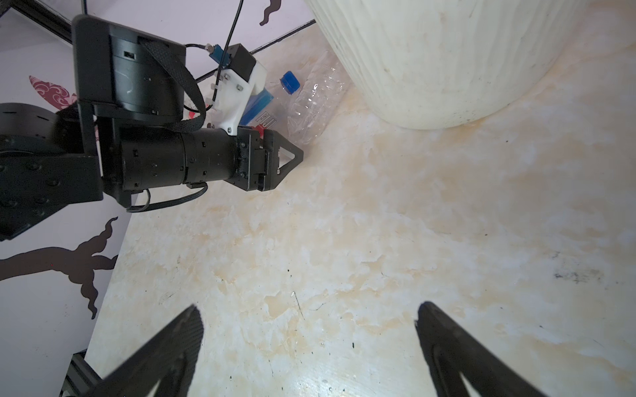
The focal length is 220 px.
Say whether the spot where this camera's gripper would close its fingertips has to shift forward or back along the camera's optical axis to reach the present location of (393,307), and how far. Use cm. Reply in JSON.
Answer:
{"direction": "forward", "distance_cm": 14.0}

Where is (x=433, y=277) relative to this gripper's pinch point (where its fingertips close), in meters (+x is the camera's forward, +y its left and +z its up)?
(0.129, -0.125, -0.031)

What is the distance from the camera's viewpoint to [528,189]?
206 millimetres

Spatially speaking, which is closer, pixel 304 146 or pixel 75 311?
pixel 304 146

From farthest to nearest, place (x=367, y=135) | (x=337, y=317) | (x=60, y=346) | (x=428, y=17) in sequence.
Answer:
(x=60, y=346), (x=367, y=135), (x=337, y=317), (x=428, y=17)

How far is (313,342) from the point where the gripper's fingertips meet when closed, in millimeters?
210

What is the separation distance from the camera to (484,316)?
0.197m

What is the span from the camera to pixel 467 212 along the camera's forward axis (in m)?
0.226

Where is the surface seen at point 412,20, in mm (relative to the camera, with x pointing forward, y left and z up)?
(146, -68, 105)

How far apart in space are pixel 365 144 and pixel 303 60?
23.3cm

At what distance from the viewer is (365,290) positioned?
0.835ft

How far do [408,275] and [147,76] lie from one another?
294 millimetres

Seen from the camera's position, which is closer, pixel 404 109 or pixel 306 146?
pixel 404 109

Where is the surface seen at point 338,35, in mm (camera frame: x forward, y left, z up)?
(194, -25, 126)

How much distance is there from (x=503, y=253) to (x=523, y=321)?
5.1cm

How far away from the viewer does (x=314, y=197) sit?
0.328 m

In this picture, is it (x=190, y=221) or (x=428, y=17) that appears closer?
(x=428, y=17)

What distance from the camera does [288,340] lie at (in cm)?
28.6

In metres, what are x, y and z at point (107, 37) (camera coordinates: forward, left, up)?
(0.160, 0.146, 0.103)

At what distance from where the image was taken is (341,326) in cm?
25.7

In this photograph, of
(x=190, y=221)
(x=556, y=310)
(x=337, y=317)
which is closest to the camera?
(x=556, y=310)

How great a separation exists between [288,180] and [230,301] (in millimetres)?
202

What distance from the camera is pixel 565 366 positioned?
166mm

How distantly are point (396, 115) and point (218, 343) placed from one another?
395mm

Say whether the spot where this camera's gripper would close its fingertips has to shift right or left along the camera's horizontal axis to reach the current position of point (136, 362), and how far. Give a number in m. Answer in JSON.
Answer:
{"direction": "left", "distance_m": 0.052}

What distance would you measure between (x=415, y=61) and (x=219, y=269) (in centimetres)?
39.0

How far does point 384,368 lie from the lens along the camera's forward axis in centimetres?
22.4
